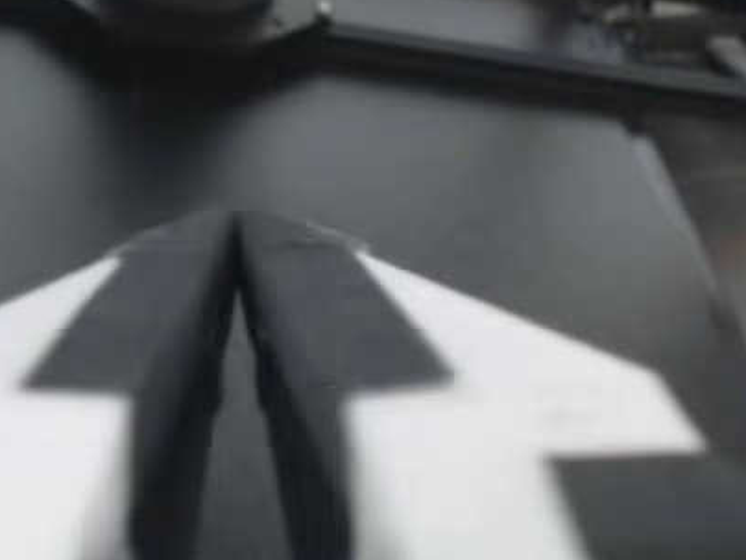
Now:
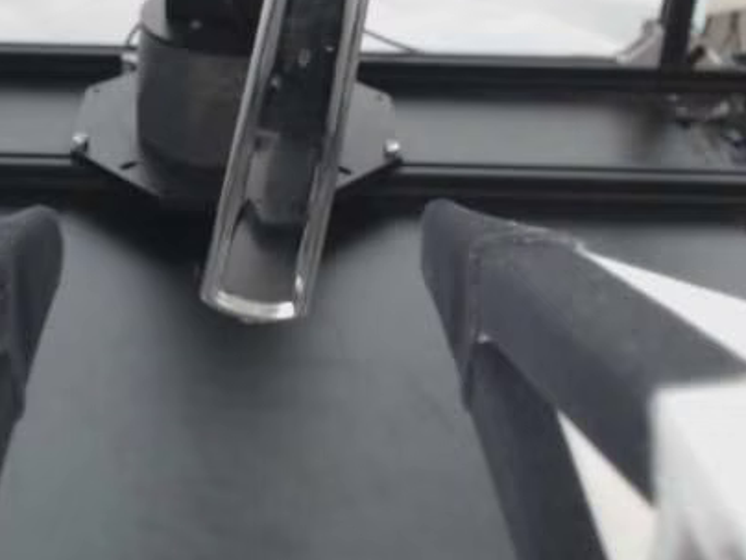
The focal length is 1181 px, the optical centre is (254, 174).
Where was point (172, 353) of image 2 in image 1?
[109, 167]
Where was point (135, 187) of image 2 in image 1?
[88, 16]
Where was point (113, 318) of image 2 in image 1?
[58, 130]
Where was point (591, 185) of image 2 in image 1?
[495, 65]
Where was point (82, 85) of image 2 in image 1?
out of view
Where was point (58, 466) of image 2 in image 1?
[3, 251]
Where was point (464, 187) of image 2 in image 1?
[383, 52]
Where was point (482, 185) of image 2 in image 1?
[399, 52]
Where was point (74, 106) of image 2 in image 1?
out of view
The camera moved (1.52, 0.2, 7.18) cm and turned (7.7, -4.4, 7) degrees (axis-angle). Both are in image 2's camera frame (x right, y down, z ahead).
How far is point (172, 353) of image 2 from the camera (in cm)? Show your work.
In image 1: (109, 167)
Lens distortion: small
Without the rotation = (109, 167) rotated by (-7.7, 4.4, -7) degrees = (209, 338)
Parallax in x = 209 - 172 = 37 px
Pixels from centre = 209 - 254 = -45 px
Depth = (focal length · move right - pixels from centre · move ahead) / parallax = (1181 · 1.52 - (-45) · 7.18) / 37 = (1795.12 - (-323.1)) / 37 = 2118.22 / 37 = 57.2 cm
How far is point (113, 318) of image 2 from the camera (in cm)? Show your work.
In image 1: (58, 130)
Lens distortion: small
Without the rotation = (58, 130) rotated by (-7.7, 4.4, -7) degrees = (155, 307)
Parallax in x = 155 - 113 = 42 px
Pixels from centre = 155 - 254 = -99 px
Depth = (focal length · move right - pixels from centre · move ahead) / parallax = (1181 · 1.52 - (-99) · 7.18) / 42 = (1795.12 - (-710.82)) / 42 = 2505.94 / 42 = 59.7 cm
